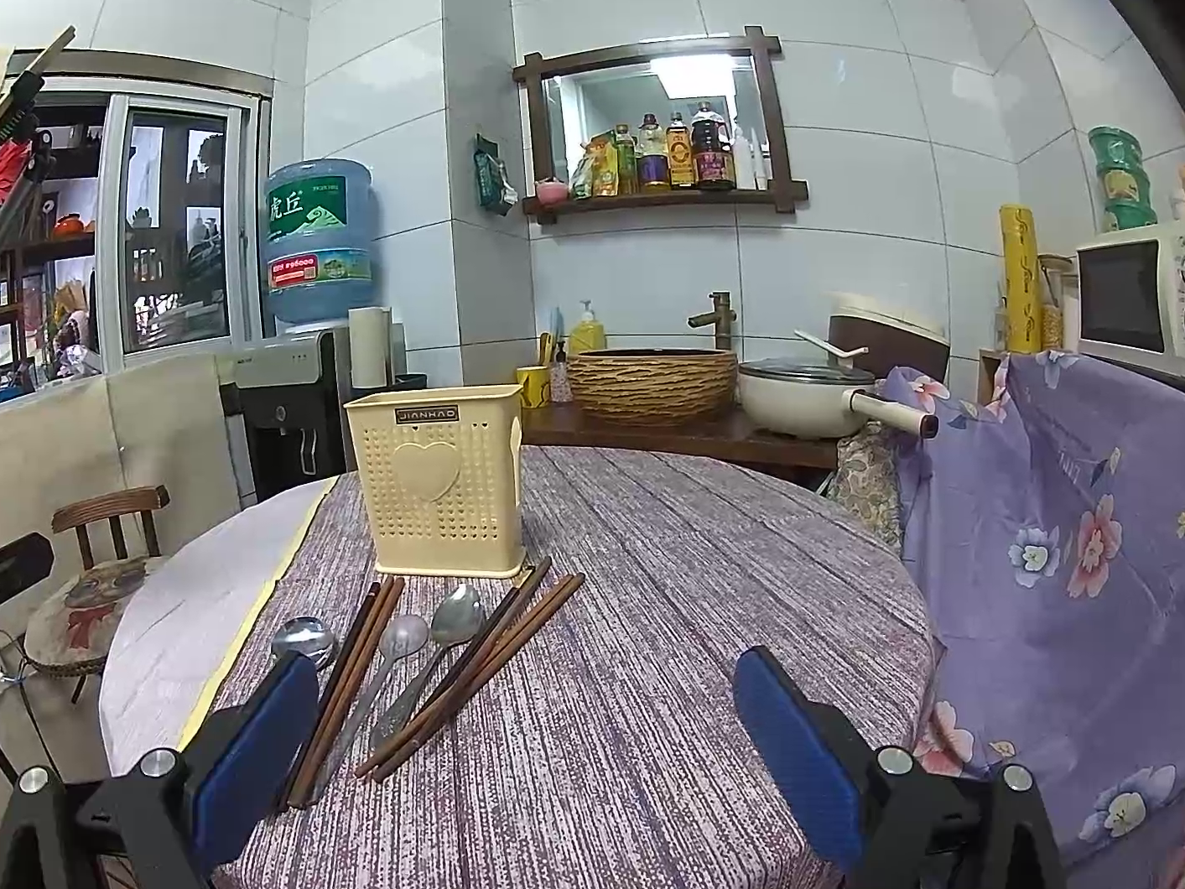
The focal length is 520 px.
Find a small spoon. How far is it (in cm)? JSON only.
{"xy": [459, 615], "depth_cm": 34.9}
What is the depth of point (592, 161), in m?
1.123
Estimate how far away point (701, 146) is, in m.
0.980
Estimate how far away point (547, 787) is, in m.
0.219
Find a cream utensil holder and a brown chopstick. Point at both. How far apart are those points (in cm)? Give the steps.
Cream utensil holder: at (436, 456), depth ≈ 40.4 cm
Brown chopstick: at (548, 607), depth ≈ 37.3 cm
Difference in the image plane ≈ 14.2 cm
Depth difference = 40.4 − 37.3 = 3.1 cm
Straight-line distance = √(difference in the image plane² + depth difference²) = √(14.2² + 3.1²) = 14.5 cm
